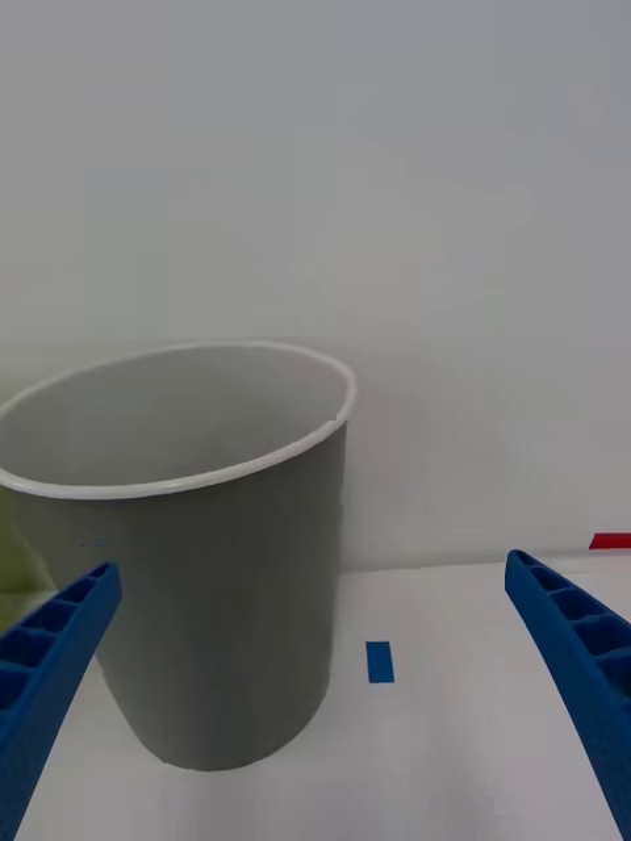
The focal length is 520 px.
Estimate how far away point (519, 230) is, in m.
0.365
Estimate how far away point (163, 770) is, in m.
0.328
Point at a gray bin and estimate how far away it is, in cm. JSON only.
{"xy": [197, 552], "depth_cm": 23.1}
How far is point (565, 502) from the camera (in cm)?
47.5
